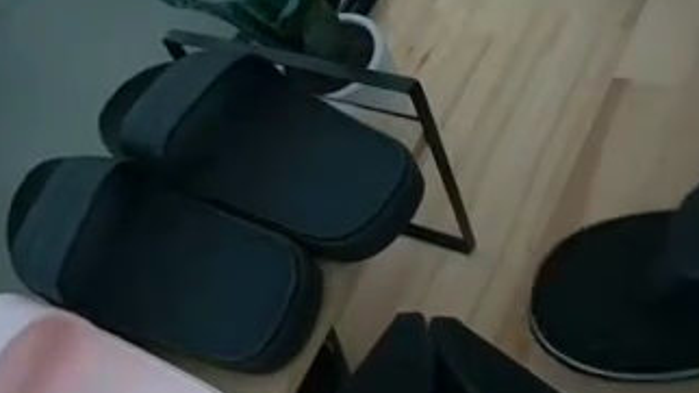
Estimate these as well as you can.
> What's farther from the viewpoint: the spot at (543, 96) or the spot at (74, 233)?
spot at (543, 96)
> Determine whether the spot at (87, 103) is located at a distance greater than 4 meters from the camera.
No.
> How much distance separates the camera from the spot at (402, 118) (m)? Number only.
0.427
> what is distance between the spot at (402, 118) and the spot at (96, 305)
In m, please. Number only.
0.207
